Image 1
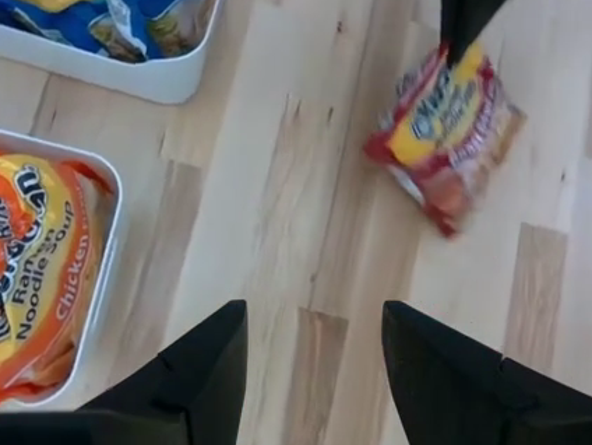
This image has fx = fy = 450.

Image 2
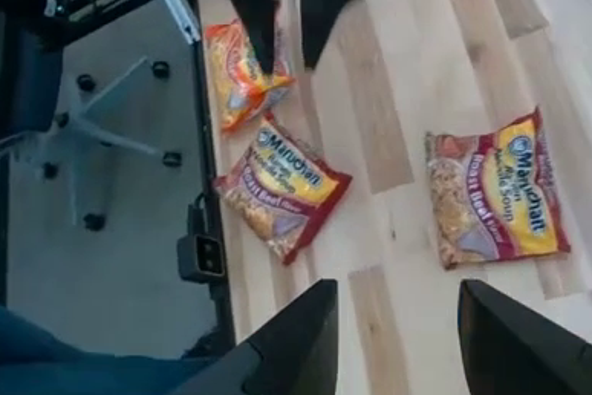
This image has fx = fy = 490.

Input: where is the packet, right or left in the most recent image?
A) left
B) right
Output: B)
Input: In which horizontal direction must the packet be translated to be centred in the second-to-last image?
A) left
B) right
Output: A)
